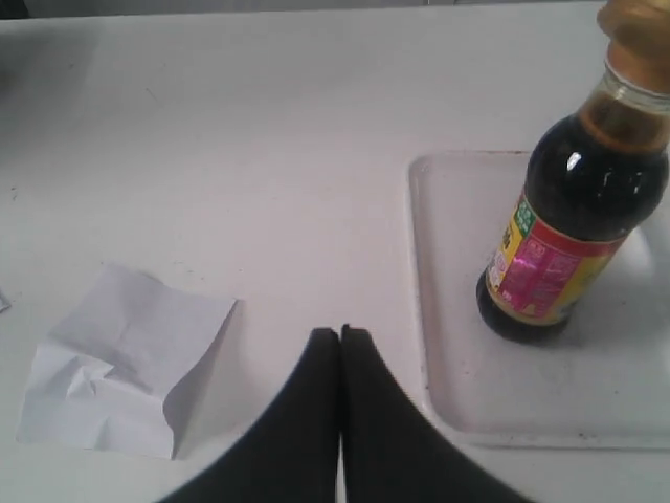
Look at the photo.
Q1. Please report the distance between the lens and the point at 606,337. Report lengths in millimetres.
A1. 380 millimetres

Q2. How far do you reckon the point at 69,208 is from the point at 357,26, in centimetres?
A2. 38.1 centimetres

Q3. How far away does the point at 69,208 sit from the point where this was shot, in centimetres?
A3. 45.4 centimetres

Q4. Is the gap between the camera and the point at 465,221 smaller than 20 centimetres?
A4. nope

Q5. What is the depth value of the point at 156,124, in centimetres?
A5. 52.1 centimetres

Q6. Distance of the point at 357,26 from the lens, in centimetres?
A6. 62.0 centimetres

